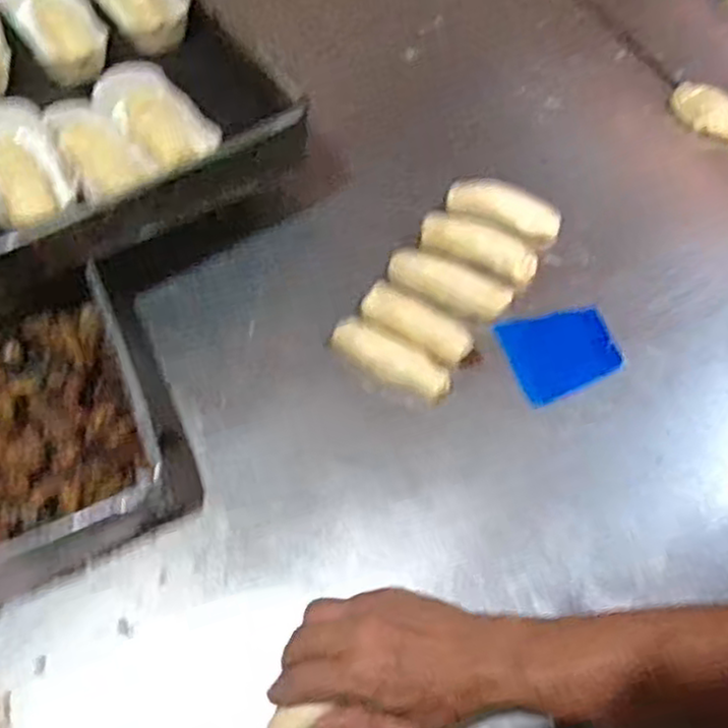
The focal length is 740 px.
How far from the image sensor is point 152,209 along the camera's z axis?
1.969ft

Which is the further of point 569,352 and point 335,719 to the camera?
point 569,352

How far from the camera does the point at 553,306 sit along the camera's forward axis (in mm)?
633

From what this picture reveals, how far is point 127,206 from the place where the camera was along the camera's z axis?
0.59 metres

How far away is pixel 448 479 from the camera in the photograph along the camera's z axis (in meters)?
0.56

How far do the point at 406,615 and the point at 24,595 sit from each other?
0.944 feet

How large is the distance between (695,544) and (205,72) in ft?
1.89

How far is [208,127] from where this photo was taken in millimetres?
650

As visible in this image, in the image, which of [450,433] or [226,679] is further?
[450,433]

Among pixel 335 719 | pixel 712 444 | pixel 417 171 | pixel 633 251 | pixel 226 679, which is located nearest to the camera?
pixel 335 719

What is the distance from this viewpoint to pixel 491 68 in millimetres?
789

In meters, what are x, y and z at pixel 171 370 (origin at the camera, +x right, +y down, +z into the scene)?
(-0.159, 0.005, 0.614)

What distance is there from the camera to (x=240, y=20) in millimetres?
861

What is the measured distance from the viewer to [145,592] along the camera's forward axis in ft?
1.75

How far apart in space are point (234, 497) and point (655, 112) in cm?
55.0

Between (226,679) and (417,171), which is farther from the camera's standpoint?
(417,171)

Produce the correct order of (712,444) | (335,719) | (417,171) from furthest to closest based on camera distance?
(417,171) > (712,444) > (335,719)

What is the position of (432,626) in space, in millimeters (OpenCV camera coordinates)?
(38, 144, 408)

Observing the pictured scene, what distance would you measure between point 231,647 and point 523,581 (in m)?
0.21

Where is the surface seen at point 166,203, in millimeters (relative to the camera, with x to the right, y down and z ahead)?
(-161, -131, 606)

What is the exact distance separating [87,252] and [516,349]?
0.35 meters

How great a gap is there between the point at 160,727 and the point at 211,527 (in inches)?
5.35

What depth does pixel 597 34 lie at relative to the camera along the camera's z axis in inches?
32.50
